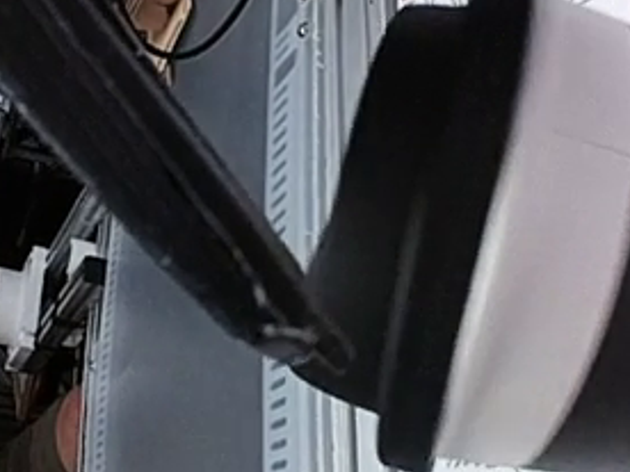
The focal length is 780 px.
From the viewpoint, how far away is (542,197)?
8.7 cm

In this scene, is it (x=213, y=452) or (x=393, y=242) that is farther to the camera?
(x=213, y=452)

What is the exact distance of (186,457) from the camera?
20.02 inches

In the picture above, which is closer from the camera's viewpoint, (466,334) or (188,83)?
(466,334)

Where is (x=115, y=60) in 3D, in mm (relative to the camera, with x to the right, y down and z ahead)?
(-16, -14, 61)

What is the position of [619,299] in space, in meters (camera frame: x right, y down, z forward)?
(0.036, 0.008, 0.087)

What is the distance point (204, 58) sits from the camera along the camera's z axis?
2.180ft

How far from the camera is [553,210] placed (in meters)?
0.09

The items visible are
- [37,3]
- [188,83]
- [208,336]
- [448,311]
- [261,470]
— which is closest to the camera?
[37,3]

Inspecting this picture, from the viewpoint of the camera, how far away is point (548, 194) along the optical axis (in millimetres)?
86

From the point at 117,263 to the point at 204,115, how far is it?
0.22 metres

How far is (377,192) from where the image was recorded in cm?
9.7

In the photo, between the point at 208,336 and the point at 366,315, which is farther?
the point at 208,336

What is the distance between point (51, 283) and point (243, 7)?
0.58 metres

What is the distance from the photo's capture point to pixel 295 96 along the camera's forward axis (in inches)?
18.56

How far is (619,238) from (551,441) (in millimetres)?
31

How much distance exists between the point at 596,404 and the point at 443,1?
293 millimetres

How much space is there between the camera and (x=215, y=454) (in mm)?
465

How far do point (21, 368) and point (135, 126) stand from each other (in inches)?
43.01

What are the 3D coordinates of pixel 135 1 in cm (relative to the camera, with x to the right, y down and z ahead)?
(-18.3, -23.4, 74.8)

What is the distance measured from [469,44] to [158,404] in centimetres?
52.4

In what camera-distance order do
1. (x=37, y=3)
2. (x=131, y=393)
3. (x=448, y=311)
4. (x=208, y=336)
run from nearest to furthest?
(x=37, y=3) → (x=448, y=311) → (x=208, y=336) → (x=131, y=393)

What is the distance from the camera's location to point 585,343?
0.09 m
